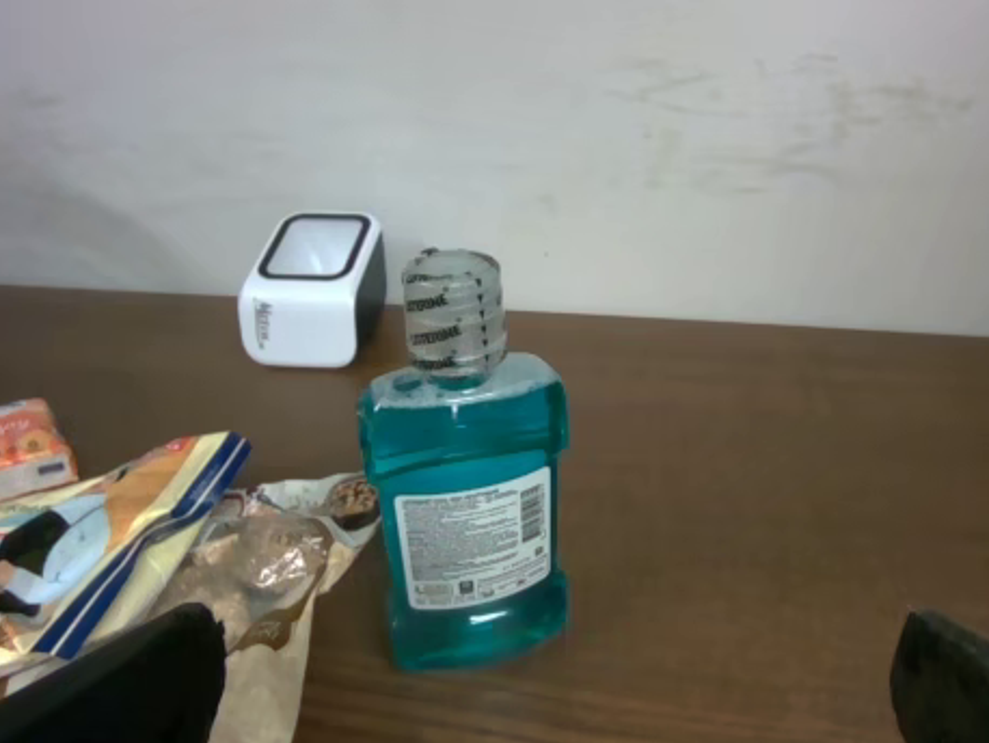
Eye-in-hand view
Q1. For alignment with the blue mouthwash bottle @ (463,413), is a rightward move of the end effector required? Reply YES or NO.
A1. NO

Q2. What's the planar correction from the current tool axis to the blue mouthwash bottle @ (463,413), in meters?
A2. Move the gripper 0.032 m left and 0.036 m down.

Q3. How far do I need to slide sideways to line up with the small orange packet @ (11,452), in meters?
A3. 0.300 m left, roughly.

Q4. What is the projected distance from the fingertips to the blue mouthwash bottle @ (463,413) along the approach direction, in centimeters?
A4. Close to 14.1 cm.

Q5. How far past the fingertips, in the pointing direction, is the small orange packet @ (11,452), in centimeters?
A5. Roughly 25.7 cm ahead of the tips.

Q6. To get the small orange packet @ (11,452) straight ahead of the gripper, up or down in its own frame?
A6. In the gripper frame, pointing straight at the small orange packet @ (11,452) requires the gripper to move down.

